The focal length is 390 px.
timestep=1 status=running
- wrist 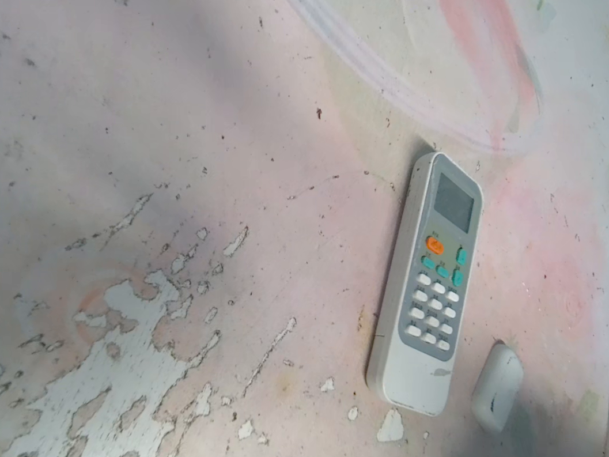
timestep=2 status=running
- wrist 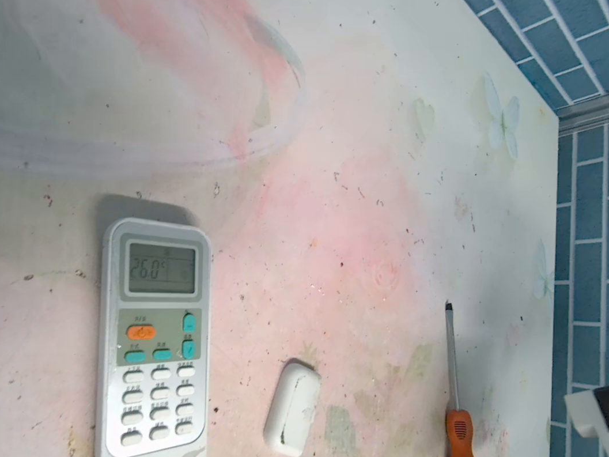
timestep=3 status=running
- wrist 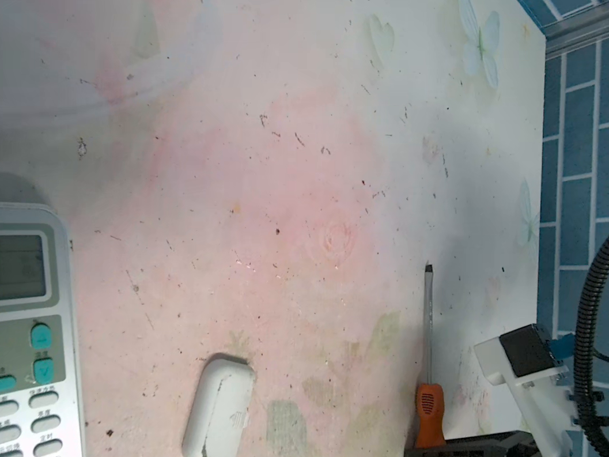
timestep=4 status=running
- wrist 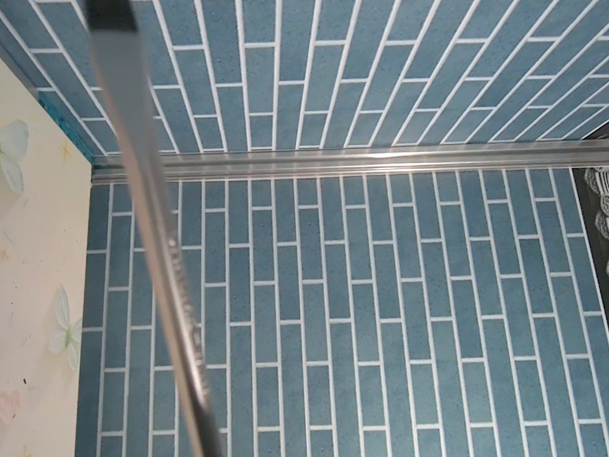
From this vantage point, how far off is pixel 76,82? Around 496mm
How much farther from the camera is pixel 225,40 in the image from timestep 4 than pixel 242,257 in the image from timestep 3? 235mm
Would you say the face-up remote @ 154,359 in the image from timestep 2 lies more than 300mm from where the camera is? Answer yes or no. No
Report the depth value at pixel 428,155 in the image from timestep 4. Around 716mm
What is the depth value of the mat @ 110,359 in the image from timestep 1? Around 132mm
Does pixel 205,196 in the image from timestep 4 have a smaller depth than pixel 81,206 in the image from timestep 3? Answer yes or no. No
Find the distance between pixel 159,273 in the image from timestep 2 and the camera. Around 187mm
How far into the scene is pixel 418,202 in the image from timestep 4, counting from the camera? Around 709mm
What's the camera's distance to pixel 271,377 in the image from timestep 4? Around 592mm
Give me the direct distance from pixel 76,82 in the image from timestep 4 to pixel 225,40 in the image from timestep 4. Around 207mm
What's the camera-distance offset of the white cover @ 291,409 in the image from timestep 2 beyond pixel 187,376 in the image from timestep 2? Around 53mm
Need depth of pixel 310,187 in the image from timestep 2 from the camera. Around 289mm
